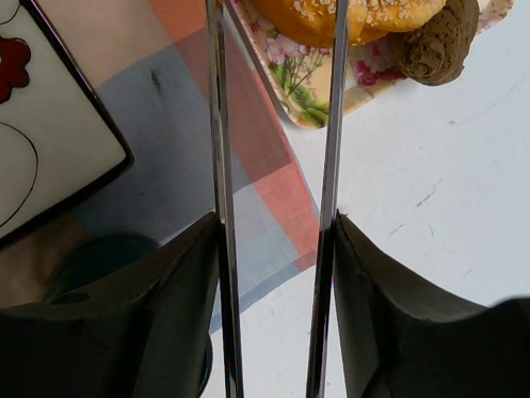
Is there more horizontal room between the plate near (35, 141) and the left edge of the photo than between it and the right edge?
No

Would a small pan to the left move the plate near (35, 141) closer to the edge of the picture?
No

